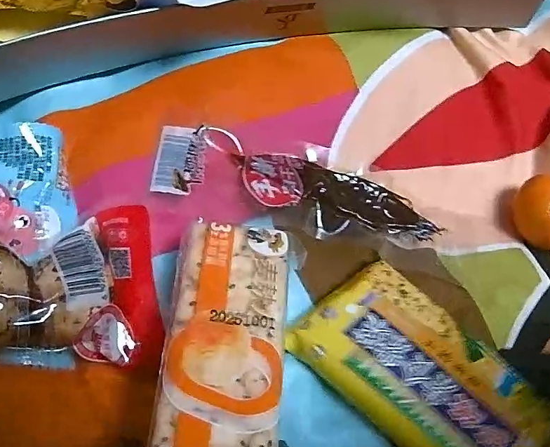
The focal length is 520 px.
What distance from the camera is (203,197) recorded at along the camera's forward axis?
0.20 meters

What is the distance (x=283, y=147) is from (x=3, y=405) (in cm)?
14.9

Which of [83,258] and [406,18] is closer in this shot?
[83,258]

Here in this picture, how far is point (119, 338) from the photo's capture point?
0.529 ft

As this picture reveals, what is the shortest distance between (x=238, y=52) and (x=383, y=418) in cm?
17.1

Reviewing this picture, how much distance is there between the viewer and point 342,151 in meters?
0.24

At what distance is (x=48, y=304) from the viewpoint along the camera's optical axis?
14.3 cm

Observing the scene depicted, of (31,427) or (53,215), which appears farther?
(53,215)

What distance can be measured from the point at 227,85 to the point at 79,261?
111 mm

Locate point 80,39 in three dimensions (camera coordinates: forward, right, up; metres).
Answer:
(0.198, -0.076, 0.079)

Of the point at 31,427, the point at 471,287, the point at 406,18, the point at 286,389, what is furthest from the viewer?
the point at 406,18

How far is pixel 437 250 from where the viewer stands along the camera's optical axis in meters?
0.22

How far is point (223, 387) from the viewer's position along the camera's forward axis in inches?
5.25

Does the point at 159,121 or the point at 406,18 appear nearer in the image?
the point at 159,121

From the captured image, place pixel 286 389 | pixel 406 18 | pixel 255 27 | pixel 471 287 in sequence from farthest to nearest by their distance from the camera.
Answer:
pixel 406 18, pixel 255 27, pixel 471 287, pixel 286 389

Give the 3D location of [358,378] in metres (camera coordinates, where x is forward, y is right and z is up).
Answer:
(0.166, 0.028, -0.050)

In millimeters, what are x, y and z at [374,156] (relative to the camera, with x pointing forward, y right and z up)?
(243, 47, 32)

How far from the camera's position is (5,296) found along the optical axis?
0.14m

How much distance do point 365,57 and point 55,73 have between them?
0.15 metres

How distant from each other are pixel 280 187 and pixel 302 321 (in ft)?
0.18

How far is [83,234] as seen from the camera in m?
0.16

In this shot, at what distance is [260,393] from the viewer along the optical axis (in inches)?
5.28

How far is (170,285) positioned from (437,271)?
0.359ft
